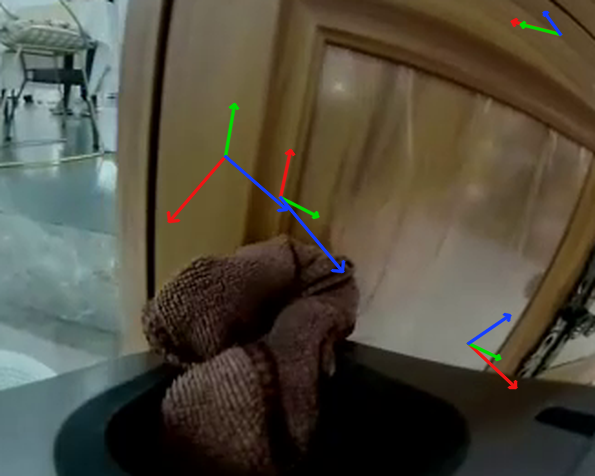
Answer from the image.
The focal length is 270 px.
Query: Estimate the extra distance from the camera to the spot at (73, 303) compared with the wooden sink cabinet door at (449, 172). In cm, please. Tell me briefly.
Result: Around 46.4 cm, I think.
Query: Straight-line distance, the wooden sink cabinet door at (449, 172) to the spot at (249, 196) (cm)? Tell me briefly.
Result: Best guess: 8.0 cm.
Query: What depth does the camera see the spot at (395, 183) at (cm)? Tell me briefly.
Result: Its depth is about 10.4 cm.
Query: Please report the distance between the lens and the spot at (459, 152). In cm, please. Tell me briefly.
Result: Its depth is about 10.1 cm.
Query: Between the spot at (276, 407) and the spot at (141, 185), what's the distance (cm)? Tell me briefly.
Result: I'd say 8.4 cm.
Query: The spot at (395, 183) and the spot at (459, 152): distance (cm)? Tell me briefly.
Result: They're about 3.0 cm apart.
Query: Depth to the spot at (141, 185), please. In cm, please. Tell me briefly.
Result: 8.2 cm, roughly.
